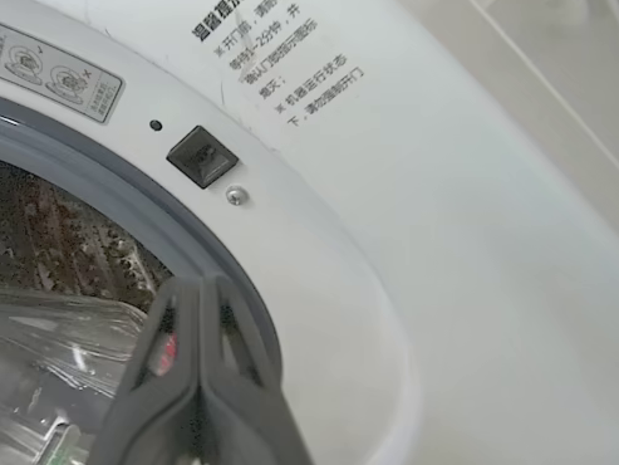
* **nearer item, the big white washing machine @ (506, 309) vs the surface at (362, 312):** The big white washing machine @ (506, 309).
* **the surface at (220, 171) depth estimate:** 9.5 inches.
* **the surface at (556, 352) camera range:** 10.4 inches.
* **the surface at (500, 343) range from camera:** 10.4 inches.
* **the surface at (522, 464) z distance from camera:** 12.9 inches.
